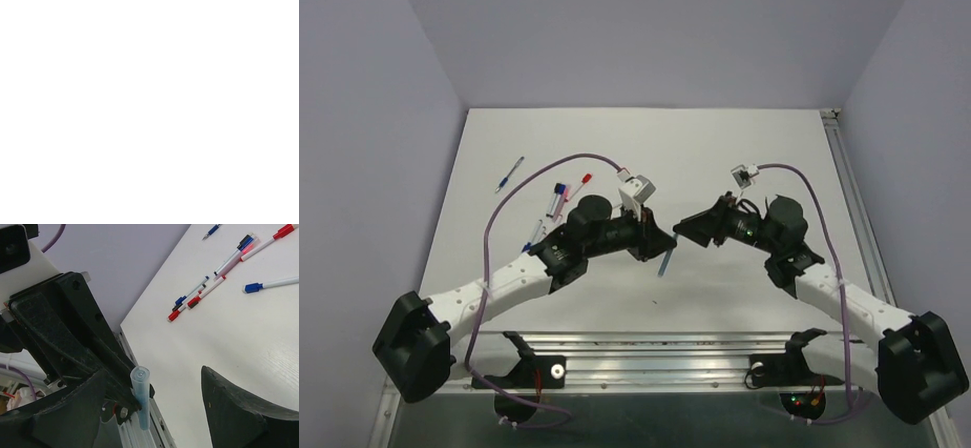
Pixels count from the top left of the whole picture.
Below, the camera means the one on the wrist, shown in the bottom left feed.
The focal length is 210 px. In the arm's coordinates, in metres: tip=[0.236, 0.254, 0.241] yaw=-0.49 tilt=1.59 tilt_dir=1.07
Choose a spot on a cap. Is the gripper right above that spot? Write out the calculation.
Cap: at (139, 385)
Going straight down, the gripper lands at: (277, 438)
Offset right in the picture ≈ -0.020 m
Offset up in the picture ≈ -0.001 m
Picture right, in the arm's axes = (cos(yaw), sin(yaw)) = (cos(-0.49), sin(-0.49)) = (0.882, -0.471)
Picture up, in the arm's axes = (-sin(yaw), cos(yaw)) = (0.471, 0.882)
Move = offset right · picture right + offset up · picture up = -0.020 · (0.882, -0.471) + (-0.001) · (0.471, 0.882) = (-0.018, 0.009) m
Goal = tip + move = (0.236, 0.254) + (-0.018, 0.009) = (0.218, 0.263) m
Distance to move = √((-0.018)² + 0.009²) = 0.02012 m
Lined up (within 0.02 m)? 0.02012 ≥ 0.02, so no
